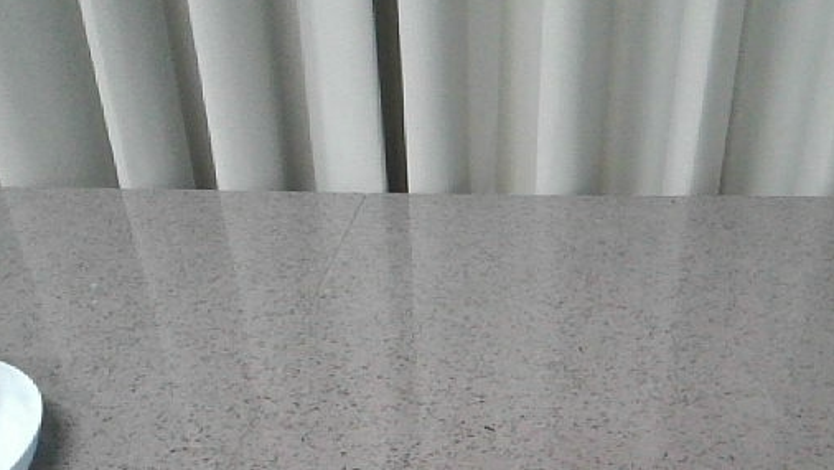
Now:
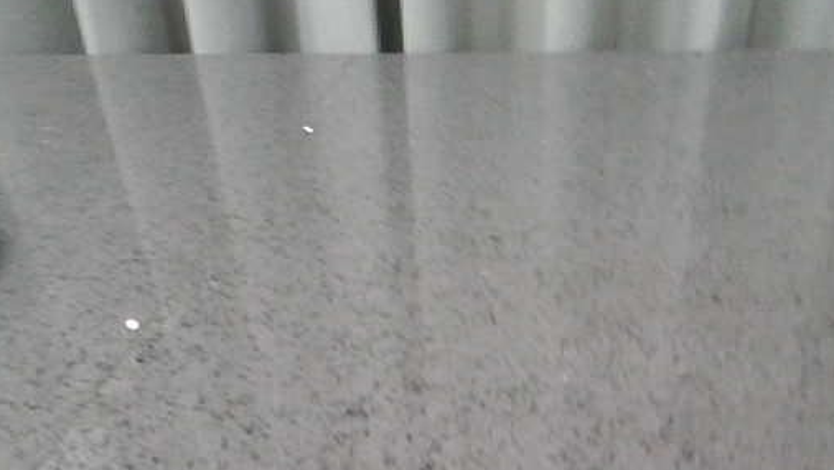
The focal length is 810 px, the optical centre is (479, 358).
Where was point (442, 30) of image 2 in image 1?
[444, 173]
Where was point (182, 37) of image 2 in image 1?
[207, 175]
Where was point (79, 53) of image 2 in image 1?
[113, 187]
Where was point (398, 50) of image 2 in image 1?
[403, 191]
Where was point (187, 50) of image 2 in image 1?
[212, 187]
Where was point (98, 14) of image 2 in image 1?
[132, 154]
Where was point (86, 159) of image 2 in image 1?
[129, 324]
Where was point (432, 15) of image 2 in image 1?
[435, 161]
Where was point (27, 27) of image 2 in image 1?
[65, 161]
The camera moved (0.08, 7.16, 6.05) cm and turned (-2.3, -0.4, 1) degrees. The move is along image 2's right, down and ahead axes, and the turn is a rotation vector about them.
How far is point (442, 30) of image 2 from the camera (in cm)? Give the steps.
In image 1: (444, 173)
Lens distortion: small
Without the rotation = (444, 173) rotated by (2.3, 0.4, -1) degrees = (446, 139)
Shift in y = 139 − 30 = 109 px
Pixels from centre = 139 − 358 = -219 px
Depth = (focal length × move down − pixels from centre × move ahead) / shift = (810 × 7.16 − (-219) × 6.05) / 109 = (5799.6 − (-1324.95)) / 109 = 7124.55 / 109 = 65.4 cm
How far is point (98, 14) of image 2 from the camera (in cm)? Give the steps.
In image 1: (132, 154)
Lens distortion: small
Without the rotation = (132, 154) rotated by (2.3, 0.4, -1) degrees = (131, 126)
Shift in y = 126 − 14 = 112 px
Pixels from centre = 126 − 358 = -232 px
Depth = (focal length × move down − pixels from centre × move ahead) / shift = (810 × 7.16 − (-232) × 6.05) / 112 = (5799.6 − (-1403.6)) / 112 = 7203.2 / 112 = 64.3 cm
